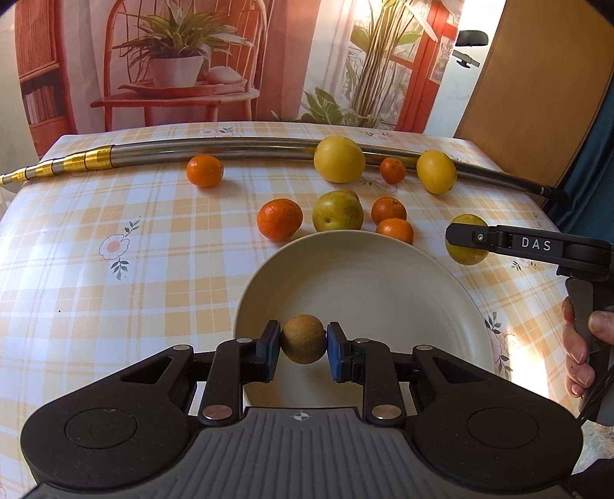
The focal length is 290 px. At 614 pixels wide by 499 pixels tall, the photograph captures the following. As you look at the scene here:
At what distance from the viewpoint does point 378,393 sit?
0.068m

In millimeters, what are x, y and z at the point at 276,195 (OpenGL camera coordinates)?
(-28, 68, -301)

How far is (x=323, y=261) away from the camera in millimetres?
232

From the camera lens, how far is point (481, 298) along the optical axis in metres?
0.254

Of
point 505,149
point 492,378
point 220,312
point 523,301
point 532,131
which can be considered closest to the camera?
point 492,378

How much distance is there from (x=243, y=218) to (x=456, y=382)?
23.5cm

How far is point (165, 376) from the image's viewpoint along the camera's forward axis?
2.83 inches

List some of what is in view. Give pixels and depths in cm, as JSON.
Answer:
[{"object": "shallow cream ceramic plate", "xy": [441, 291], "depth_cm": 23.2}, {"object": "small round brown fruit", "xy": [303, 338], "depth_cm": 13.5}, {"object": "checked yellow tablecloth", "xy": [115, 291], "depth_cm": 19.5}, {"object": "greenish-yellow round fruit", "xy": [337, 211], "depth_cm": 23.9}, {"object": "deep orange mandarin", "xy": [279, 218], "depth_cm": 23.4}]

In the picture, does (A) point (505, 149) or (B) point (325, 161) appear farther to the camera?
(A) point (505, 149)

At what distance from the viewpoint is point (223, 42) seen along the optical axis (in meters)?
0.514

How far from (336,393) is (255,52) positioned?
2.326 ft

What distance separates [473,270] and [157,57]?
0.766m

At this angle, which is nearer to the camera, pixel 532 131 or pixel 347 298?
pixel 347 298

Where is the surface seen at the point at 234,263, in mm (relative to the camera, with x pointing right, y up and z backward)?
(-56, -3, -234)

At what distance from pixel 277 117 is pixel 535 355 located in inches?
29.78

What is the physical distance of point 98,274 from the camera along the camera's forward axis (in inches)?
7.90

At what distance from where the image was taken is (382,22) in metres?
0.504

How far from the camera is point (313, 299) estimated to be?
21.6 centimetres
